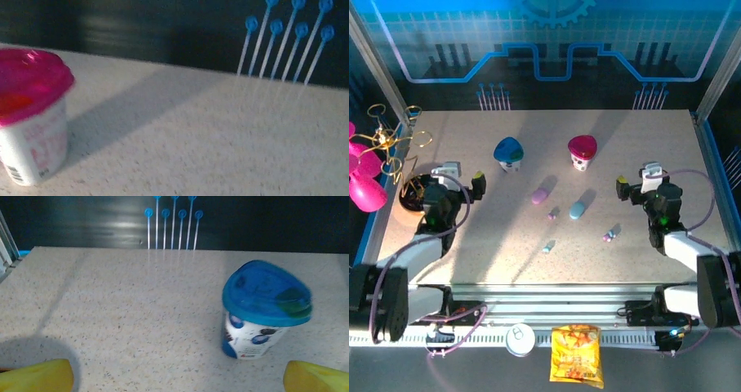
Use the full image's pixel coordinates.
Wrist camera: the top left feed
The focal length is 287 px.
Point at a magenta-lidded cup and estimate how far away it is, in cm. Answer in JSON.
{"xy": [15, 114], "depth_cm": 21.2}
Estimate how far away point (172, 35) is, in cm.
46.9
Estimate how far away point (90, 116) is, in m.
0.376
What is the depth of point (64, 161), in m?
0.309
